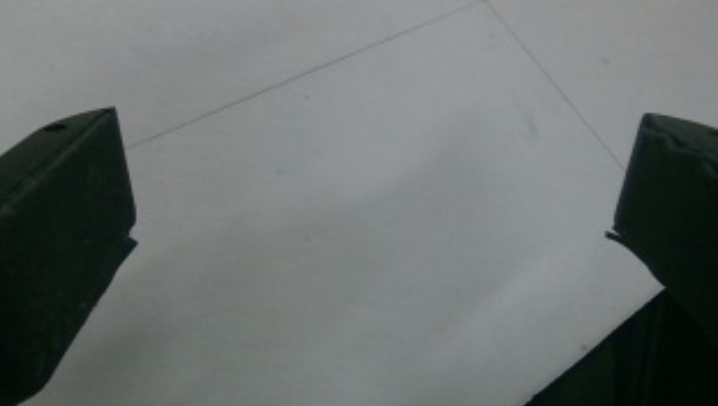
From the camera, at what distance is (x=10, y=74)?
0.13 metres

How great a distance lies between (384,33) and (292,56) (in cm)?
3.2

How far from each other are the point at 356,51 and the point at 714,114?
13.0 cm

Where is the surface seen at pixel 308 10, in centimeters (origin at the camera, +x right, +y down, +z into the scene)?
(-1.6, -6.2, 15.8)

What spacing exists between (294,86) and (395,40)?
0.04 metres

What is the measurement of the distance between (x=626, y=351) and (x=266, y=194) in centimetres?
10.7

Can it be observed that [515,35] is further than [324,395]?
Yes

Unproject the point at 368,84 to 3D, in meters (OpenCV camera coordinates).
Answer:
(0.003, -0.037, 0.153)

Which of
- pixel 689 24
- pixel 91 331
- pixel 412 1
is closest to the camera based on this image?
pixel 91 331

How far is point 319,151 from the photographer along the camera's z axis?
14.1cm

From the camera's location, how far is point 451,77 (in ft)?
0.53

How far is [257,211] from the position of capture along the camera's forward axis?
0.13 metres

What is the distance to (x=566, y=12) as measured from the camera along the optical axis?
0.18 m

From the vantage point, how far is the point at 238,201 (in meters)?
0.13

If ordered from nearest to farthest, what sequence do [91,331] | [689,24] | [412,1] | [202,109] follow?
[91,331]
[202,109]
[412,1]
[689,24]

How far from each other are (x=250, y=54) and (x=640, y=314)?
0.445ft

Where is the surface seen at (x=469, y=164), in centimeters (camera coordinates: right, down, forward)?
(3.3, -1.2, 15.0)

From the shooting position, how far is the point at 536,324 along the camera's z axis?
0.449 feet

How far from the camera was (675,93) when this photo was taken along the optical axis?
17.9 centimetres

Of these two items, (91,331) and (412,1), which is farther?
(412,1)

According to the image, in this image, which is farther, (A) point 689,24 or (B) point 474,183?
(A) point 689,24

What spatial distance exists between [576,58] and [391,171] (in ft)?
0.28

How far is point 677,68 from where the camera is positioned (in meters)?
0.18
